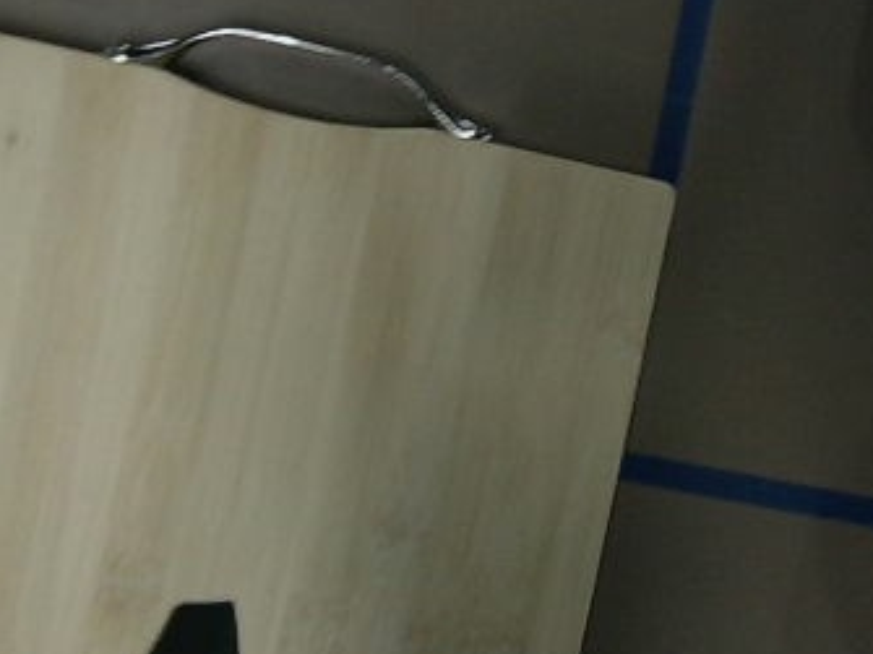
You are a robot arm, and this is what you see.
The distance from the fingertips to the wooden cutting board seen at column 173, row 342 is 0.24m.
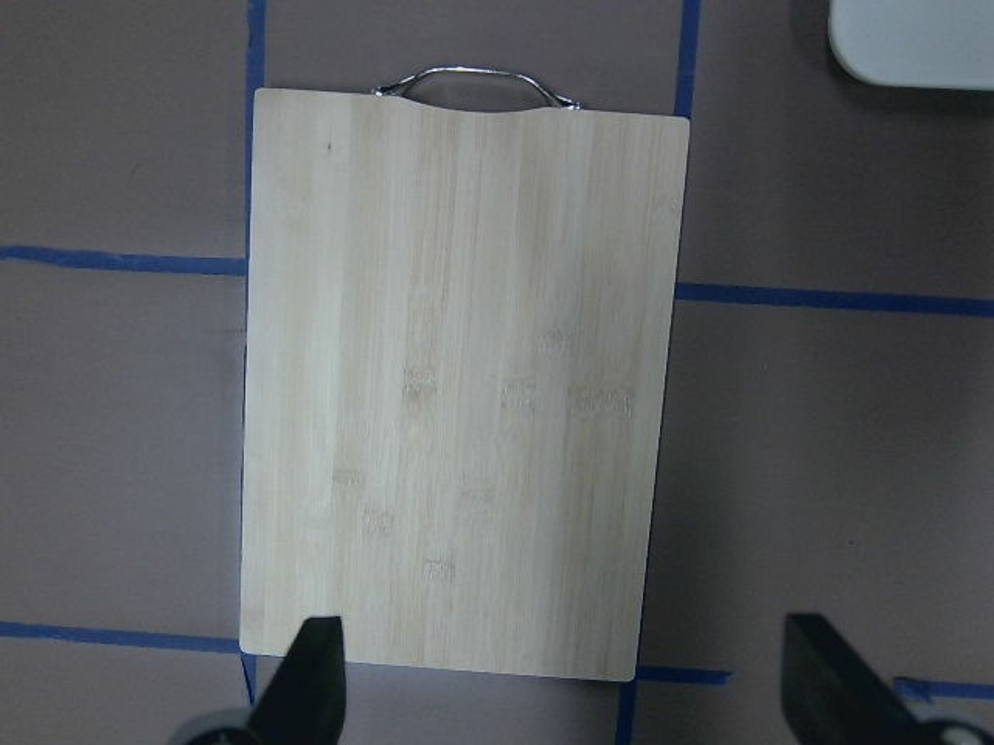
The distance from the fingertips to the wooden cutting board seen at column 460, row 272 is 0.28m.
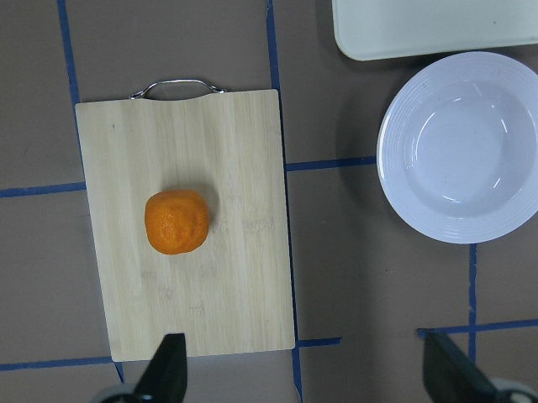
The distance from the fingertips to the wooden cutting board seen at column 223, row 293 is 0.36m.
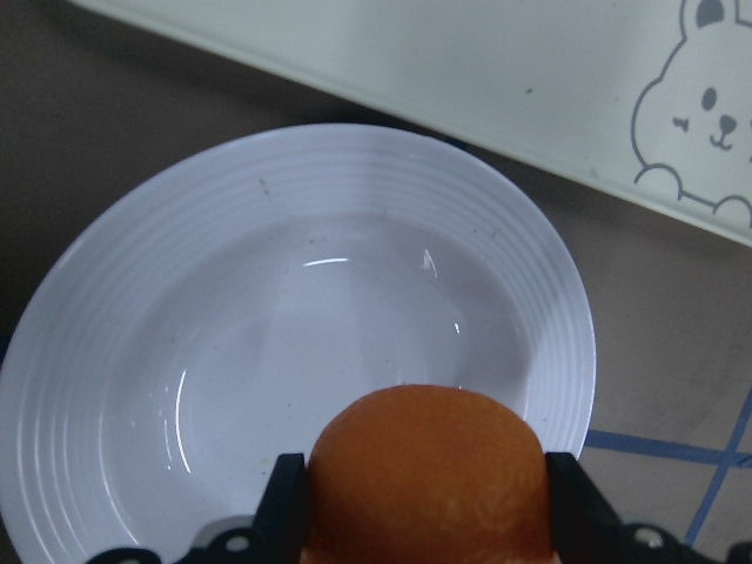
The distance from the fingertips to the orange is 0.03m.
